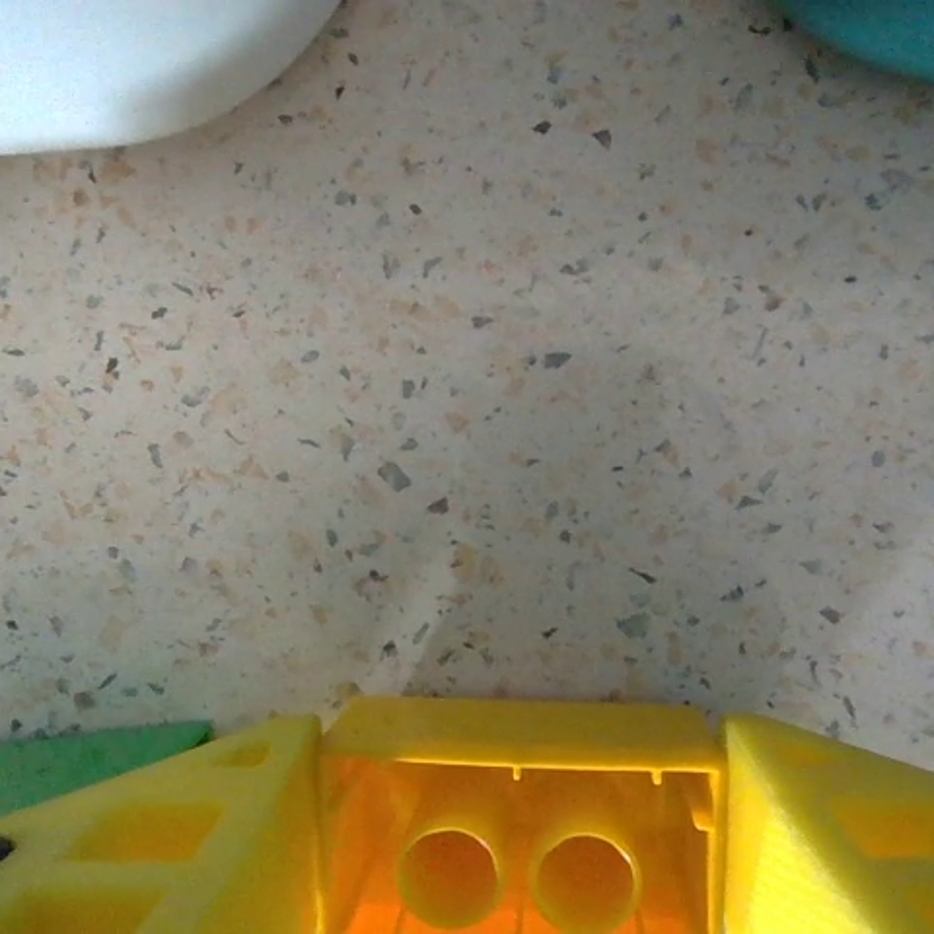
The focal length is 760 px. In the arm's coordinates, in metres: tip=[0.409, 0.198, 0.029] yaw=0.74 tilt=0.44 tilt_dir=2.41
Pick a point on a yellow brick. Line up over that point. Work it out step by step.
Yellow brick: pixel (522, 740)
Going straight down, the gripper lands at: (520, 757)
Offset right in the image: about 0.001 m
Offset up in the image: about 0.004 m
Image right, in the arm's axes = (cos(yaw), sin(yaw)) = (cos(0.74), sin(0.74)) = (0.738, 0.674)
Image up, in the arm's axes = (-sin(yaw), cos(yaw)) = (-0.674, 0.738)
Move = offset right * image right + offset up * image up = 0.001 * (0.738, 0.674) + 0.004 * (-0.674, 0.738) = (-0.002, 0.004) m
Target = tip + move = (0.409, 0.198) + (-0.002, 0.004) = (0.407, 0.202) m
Length of the move = sqrt((-0.002)^2 + 0.004^2) = 0.004 m
Already lined up (within 0.02 m)? 0.004 < 0.02, so yes
